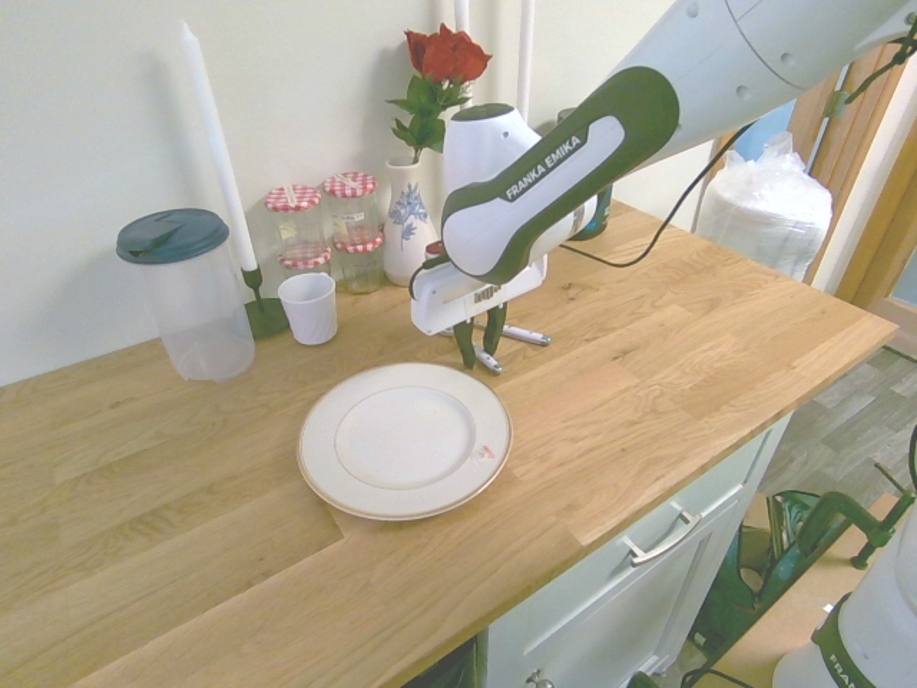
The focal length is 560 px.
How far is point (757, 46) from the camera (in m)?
0.352
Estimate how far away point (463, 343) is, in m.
0.758
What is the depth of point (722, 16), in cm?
35.6
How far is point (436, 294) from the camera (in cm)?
66.7
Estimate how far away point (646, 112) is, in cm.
38.4
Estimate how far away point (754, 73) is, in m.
0.363
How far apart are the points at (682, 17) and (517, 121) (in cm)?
21.7
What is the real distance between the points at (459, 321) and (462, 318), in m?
0.011
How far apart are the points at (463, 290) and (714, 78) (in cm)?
37.8
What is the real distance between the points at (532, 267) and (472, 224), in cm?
25.6
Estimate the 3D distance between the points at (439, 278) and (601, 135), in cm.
29.3
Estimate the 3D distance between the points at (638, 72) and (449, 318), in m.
0.379
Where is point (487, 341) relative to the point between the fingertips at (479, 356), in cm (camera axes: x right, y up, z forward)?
1.3, 2.1, 0.3
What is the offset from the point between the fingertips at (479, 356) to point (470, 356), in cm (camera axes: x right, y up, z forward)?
-1.3, 0.1, -3.1
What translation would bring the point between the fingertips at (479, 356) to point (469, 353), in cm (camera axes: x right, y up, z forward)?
-1.5, 0.5, -3.6
